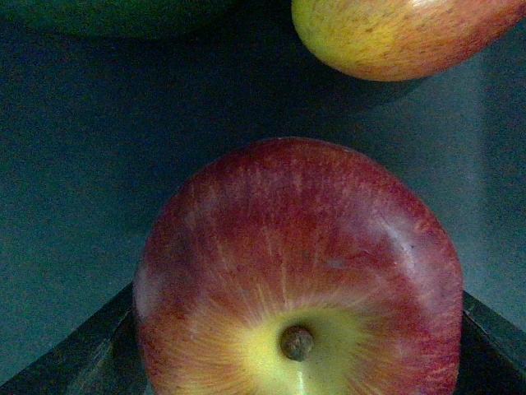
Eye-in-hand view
The red apple: nearer than 10 centimetres to the end effector's fingertips?
Options: Yes | No
Yes

The red-yellow elongated fruit @ (394, 37): nearer than 4.4 centimetres to the end effector's fingertips?
Options: No | Yes
No

The dark green fruit @ (116, 12): nearer than 5 centimetres to the end effector's fingertips?
Options: No | Yes
No

